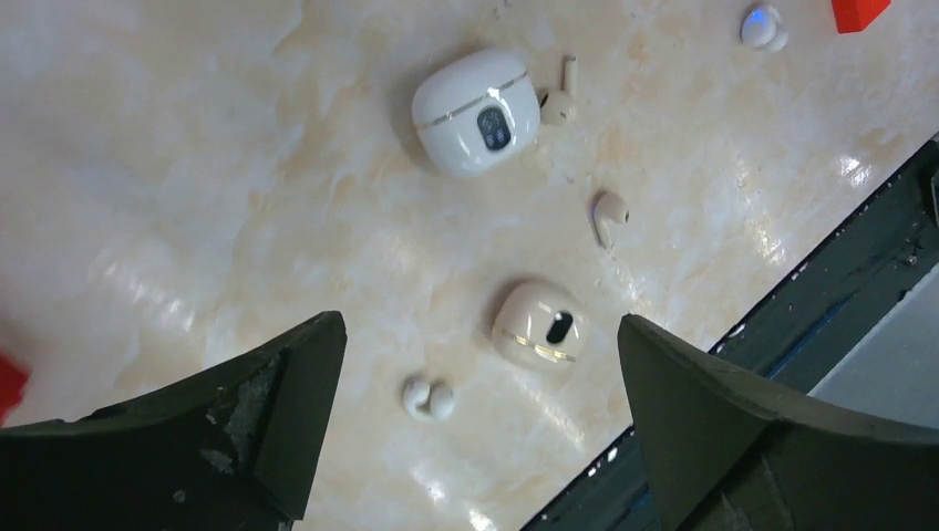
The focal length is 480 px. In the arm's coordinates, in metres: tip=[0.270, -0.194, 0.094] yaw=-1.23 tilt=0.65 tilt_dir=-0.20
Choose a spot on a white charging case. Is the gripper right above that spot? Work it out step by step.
White charging case: pixel (474, 105)
Going straight down, the gripper lands at: (408, 250)
Offset right in the picture ~ 0.023 m
Offset up in the picture ~ 0.065 m
Picture right, in the arm's axes = (cos(yaw), sin(yaw)) = (cos(-1.23), sin(-1.23)) = (0.334, -0.942)
Picture up, in the arm's axes = (-sin(yaw), cos(yaw)) = (0.942, 0.334)
Move = offset right * picture right + offset up * picture up = 0.023 * (0.334, -0.942) + 0.065 * (0.942, 0.334) = (0.069, 0.000) m
Target = tip + move = (0.270, -0.194) + (0.069, 0.000) = (0.339, -0.194) m
Length of the move = sqrt(0.069**2 + 0.000**2) = 0.069 m
Lined up (within 0.02 m)? 0.069 >= 0.02, so no
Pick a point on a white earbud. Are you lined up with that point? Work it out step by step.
White earbud: pixel (429, 401)
Going straight down, the gripper lands at: (408, 250)
Offset right in the picture ~ 0.008 m
Offset up in the picture ~ -0.086 m
Picture right, in the arm's axes = (cos(yaw), sin(yaw)) = (cos(-1.23), sin(-1.23)) = (0.334, -0.942)
Picture up, in the arm's axes = (-sin(yaw), cos(yaw)) = (0.942, 0.334)
Move = offset right * picture right + offset up * picture up = 0.008 * (0.334, -0.942) + (-0.086) * (0.942, 0.334) = (-0.078, -0.036) m
Target = tip + move = (0.270, -0.194) + (-0.078, -0.036) = (0.192, -0.230) m
Length of the move = sqrt((-0.078)**2 + (-0.036)**2) = 0.086 m
Lined up (within 0.02 m)? 0.086 >= 0.02, so no
